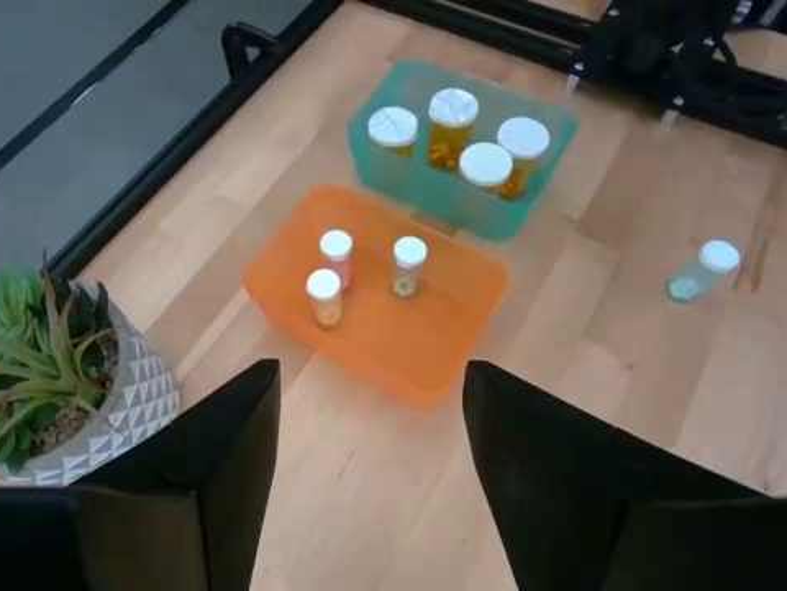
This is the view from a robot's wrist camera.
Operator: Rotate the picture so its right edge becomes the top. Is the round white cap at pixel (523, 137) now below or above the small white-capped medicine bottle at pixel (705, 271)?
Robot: below
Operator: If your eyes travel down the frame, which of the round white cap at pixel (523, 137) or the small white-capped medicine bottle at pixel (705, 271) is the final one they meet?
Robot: the small white-capped medicine bottle
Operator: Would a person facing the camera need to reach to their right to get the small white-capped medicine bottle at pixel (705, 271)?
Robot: no
